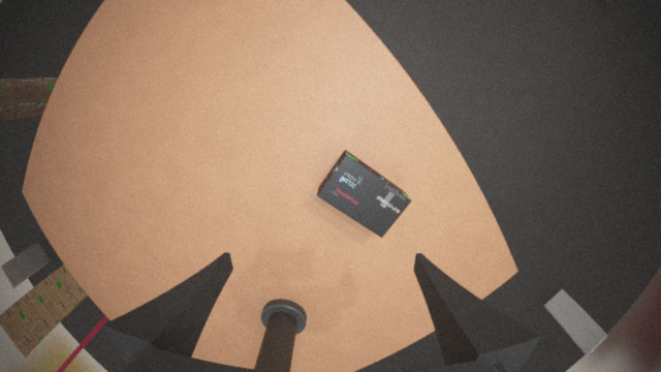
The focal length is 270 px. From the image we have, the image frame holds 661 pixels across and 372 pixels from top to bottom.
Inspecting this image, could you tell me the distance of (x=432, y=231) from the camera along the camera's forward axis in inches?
16.78

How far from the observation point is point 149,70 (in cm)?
35.6

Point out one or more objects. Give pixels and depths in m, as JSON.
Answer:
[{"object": "box", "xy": [363, 194], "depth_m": 0.362}]

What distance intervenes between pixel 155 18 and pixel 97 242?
0.514 m

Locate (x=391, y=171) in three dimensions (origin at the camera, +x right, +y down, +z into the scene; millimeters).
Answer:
(94, -23, 399)

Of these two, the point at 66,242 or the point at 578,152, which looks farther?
the point at 578,152

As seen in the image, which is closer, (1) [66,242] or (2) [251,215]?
(2) [251,215]

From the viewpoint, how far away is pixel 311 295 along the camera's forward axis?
0.465 meters

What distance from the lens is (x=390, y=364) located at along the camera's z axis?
69.70 inches

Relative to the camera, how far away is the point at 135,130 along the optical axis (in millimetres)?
385

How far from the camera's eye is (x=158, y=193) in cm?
41.7

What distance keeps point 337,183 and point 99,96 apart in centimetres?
49.7

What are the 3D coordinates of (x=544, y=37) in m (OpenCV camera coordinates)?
(1.330, -0.920, 1.084)

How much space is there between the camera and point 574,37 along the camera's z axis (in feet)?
3.455

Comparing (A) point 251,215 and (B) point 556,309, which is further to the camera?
(B) point 556,309

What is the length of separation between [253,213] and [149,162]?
21.9 cm

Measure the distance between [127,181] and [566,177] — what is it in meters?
2.218

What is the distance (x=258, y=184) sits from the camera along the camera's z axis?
0.408 meters
